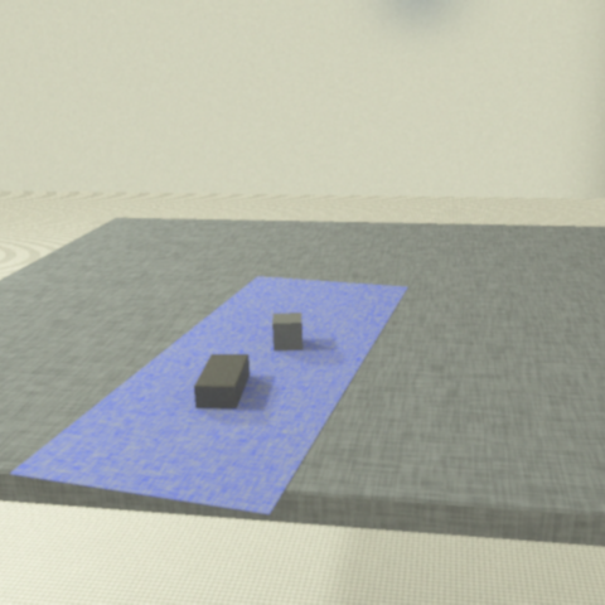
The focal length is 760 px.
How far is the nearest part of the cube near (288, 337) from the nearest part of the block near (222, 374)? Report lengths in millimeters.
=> 66 mm.
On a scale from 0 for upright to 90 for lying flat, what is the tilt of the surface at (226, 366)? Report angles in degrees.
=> 90 degrees.
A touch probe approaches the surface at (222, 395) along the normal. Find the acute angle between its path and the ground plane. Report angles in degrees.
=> 0 degrees.
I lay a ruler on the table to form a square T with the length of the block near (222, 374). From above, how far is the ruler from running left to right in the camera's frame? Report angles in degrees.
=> 6 degrees.
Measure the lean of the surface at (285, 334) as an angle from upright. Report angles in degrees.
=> 0 degrees.
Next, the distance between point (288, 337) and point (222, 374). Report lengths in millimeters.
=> 126 mm.
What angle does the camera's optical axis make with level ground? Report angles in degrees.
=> 19 degrees.
